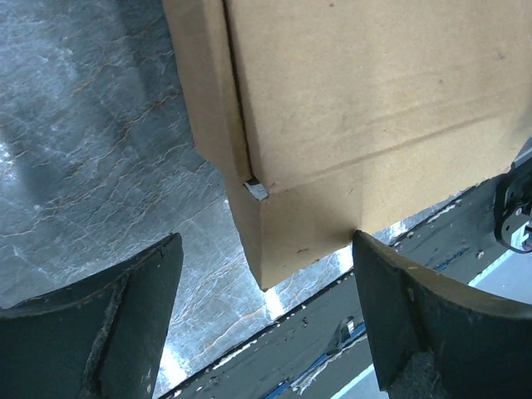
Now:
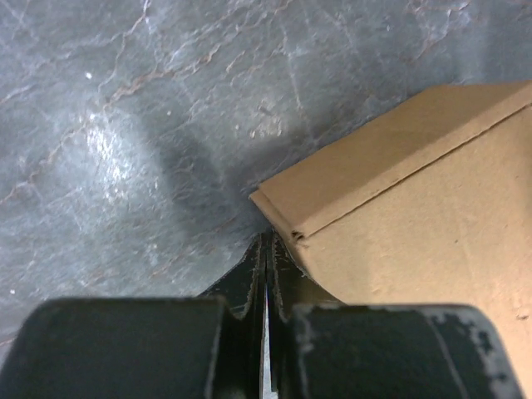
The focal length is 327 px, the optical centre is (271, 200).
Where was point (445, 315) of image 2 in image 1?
on the gripper
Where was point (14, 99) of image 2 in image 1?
out of view
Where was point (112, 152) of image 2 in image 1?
out of view
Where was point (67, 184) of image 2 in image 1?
out of view
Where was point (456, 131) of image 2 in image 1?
out of view
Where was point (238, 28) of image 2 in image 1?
out of view
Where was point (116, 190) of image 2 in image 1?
out of view
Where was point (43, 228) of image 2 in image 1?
out of view
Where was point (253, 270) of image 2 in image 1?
on the gripper
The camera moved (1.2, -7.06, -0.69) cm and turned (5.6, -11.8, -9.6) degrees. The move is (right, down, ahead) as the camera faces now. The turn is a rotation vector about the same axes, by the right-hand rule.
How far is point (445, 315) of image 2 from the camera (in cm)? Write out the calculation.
In image 1: it moves with the camera, so can't triangulate
Depth by eye ≈ 3.3 cm
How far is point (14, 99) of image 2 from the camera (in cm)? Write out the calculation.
In image 1: out of view, so can't triangulate
Depth by eye ≈ 11.1 cm
